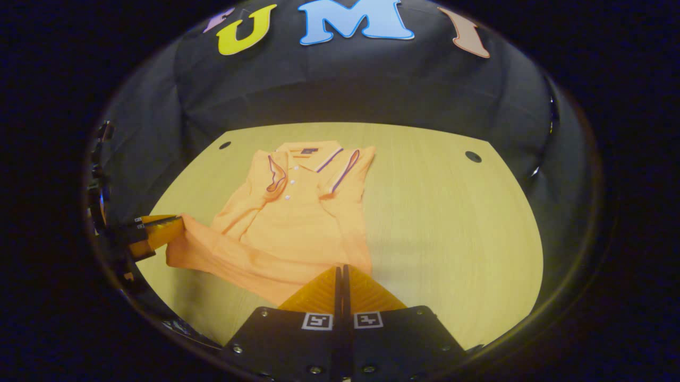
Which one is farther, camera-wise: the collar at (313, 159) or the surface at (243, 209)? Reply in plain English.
When the collar at (313, 159) and the surface at (243, 209) are compared by camera distance, the farther is the collar at (313, 159).
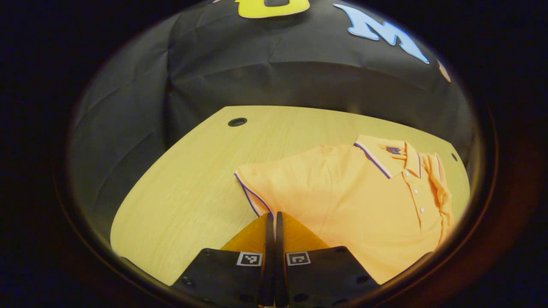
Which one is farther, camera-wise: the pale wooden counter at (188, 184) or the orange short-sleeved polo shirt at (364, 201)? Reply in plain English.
When the pale wooden counter at (188, 184) and the orange short-sleeved polo shirt at (364, 201) are compared by camera distance, the farther is the pale wooden counter.
